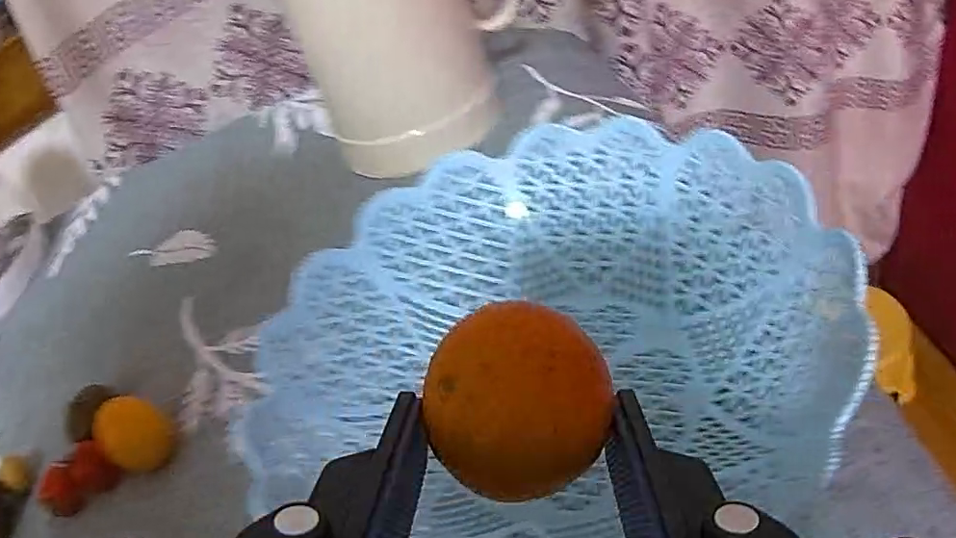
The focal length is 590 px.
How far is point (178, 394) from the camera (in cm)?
28.1
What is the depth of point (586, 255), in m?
0.264
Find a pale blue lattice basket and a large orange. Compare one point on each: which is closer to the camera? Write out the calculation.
Pale blue lattice basket: at (689, 257), depth ≈ 23.7 cm
Large orange: at (518, 387), depth ≈ 10.2 cm
Depths: 10.2 < 23.7
Closer: large orange
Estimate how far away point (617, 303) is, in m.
0.249
